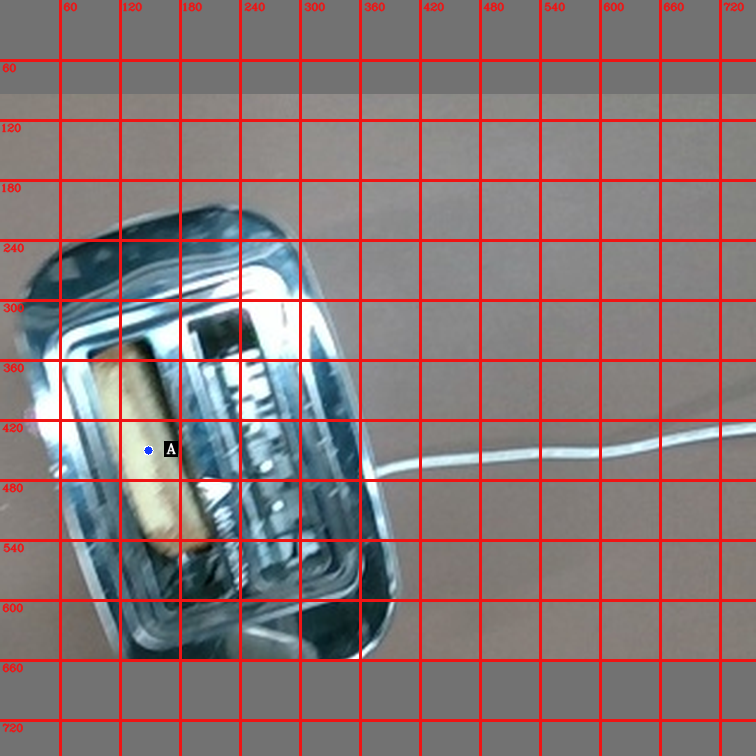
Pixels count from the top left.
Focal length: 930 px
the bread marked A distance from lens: 0.46 m
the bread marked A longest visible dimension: 0.11 m
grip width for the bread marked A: 0.03 m
